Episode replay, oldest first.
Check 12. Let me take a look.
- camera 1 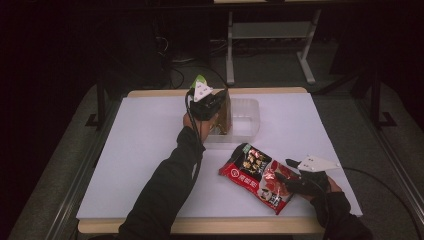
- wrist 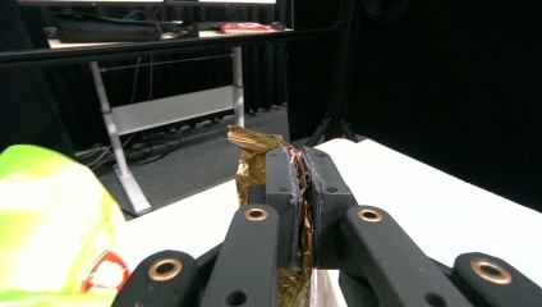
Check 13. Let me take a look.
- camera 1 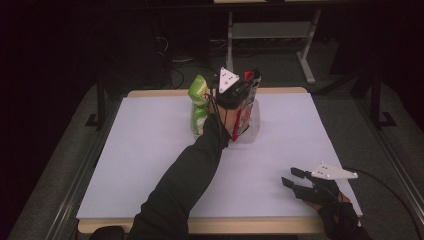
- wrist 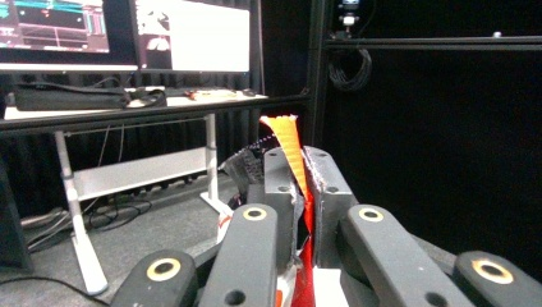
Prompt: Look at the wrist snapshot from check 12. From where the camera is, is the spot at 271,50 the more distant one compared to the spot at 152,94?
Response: Yes.

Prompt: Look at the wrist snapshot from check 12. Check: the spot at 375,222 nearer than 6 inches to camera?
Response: Yes.

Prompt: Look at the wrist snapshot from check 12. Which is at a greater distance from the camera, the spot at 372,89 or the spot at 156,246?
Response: The spot at 372,89 lies farther out.

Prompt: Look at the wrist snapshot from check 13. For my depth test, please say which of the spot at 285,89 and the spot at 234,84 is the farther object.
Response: The spot at 234,84, I'd say.

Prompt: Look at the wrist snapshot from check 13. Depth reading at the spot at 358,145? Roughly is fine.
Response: Around 53 inches.

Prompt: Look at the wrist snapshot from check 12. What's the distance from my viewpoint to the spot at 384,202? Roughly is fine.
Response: It's 14 inches away.

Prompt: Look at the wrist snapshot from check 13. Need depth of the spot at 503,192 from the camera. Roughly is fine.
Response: Maybe 38 inches.

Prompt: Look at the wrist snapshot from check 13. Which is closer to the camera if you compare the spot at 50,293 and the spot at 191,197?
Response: The spot at 50,293 is the nearer one.

